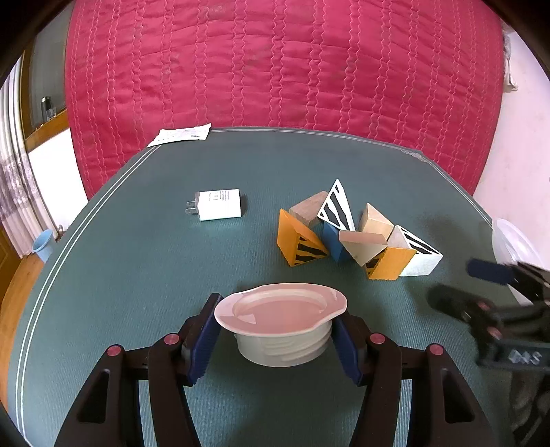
[request] Depth to the point at x=315, y=318, please. Give it in mm.
[reply] around 85 millimeters
[request] Is the point at x=340, y=107 in front of the point at x=209, y=312, as seen from the camera? True or false?
[reply] false
[request] Give me the range from the camera to the point at x=141, y=326. Give it in mm.
[reply] around 125 millimeters
[request] What depth does the camera see the point at x=427, y=188 at, in mm?
[reply] around 328 millimeters
[request] The point at x=189, y=99 is how far from the point at x=315, y=318, in mm?
[reply] around 606 millimeters
